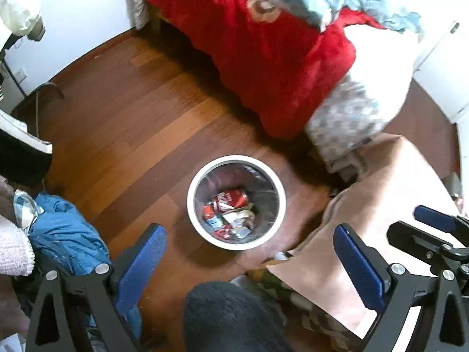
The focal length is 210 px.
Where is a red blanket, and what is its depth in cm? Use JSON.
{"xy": [281, 66], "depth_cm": 63.3}
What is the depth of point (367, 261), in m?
0.074
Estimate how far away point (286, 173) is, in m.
0.869
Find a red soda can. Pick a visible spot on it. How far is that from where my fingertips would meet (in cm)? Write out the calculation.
Where the fingertips would meet: at (248, 218), depth ≈ 13.1 cm
Red soda can: at (231, 200), depth ≈ 65.2 cm
Ahead = object depth - fingertip depth = 65.2 - 13.1 = 52.1 cm
Right of the fingertips ≈ -5.5 cm
Down from the fingertips ≈ 7.7 cm
Total distance = sqrt(ahead^2 + right^2 + down^2) = sqrt(52.1^2 + (-5.5)^2 + 7.7^2) = 53.0 cm
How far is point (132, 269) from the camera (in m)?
0.073
